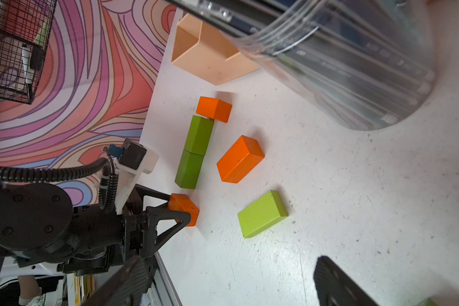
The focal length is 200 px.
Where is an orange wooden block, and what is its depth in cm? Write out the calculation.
Position in the image: (179, 202)
Endpoints: (170, 196), (196, 219)
Size in the image = √((196 − 170)² + (219 − 196)²) = 35 px
Physical size ≈ 6.3 cm
Distance = focal length × physical size / size in the image = 200 × 6.3 / 35 = 36.0 cm
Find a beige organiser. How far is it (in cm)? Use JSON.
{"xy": [204, 53], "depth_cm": 27.8}
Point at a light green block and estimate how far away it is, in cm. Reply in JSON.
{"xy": [264, 212], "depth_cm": 23.2}
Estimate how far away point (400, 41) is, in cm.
11.5
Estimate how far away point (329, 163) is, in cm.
20.3
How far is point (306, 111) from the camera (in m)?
0.232
